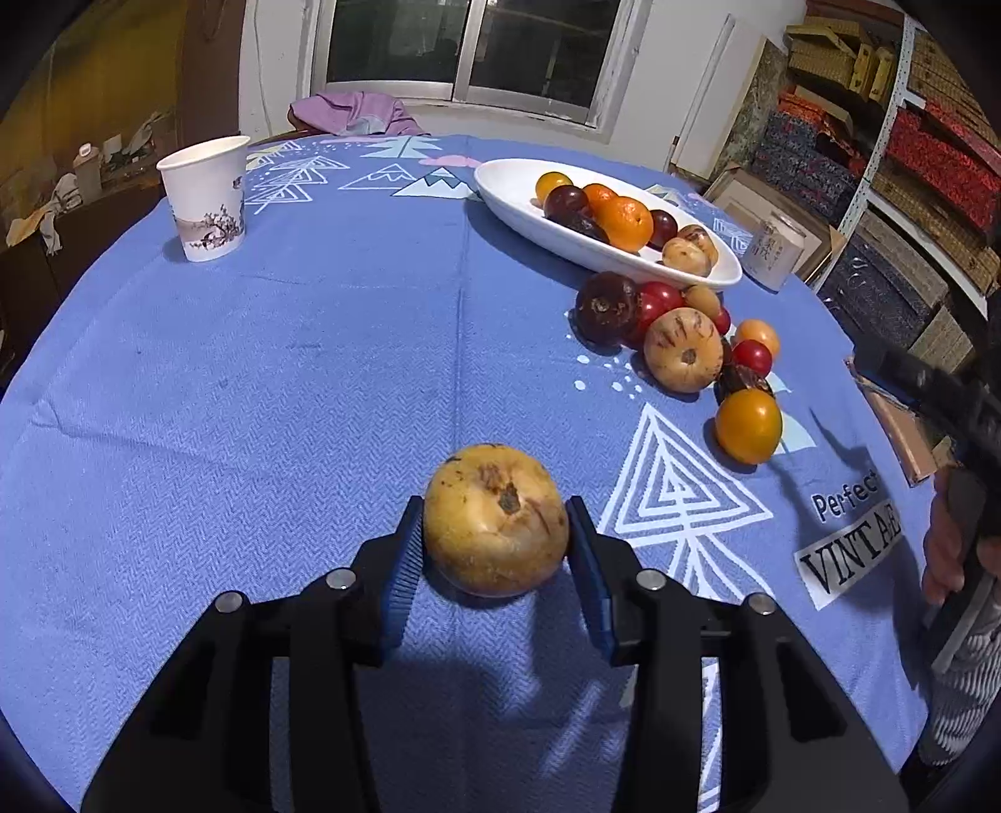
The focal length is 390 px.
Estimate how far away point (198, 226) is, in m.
0.185
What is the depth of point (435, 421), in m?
0.158
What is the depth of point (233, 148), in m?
0.162
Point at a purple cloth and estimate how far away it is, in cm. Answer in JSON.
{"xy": [360, 109], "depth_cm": 77.2}
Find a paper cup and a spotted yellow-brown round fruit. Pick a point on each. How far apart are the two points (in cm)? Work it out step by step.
Paper cup: pixel (204, 197), depth ≈ 17.2 cm
Spotted yellow-brown round fruit: pixel (495, 519), depth ≈ 9.6 cm
Difference across the image ≈ 26.0 cm
Depth difference = 17.2 - 9.6 = 7.6 cm
Distance = √(difference across the image² + depth difference²) = √(26.0² + 7.6²) = 27.1 cm
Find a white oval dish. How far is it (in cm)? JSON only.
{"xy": [544, 222], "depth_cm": 22.3}
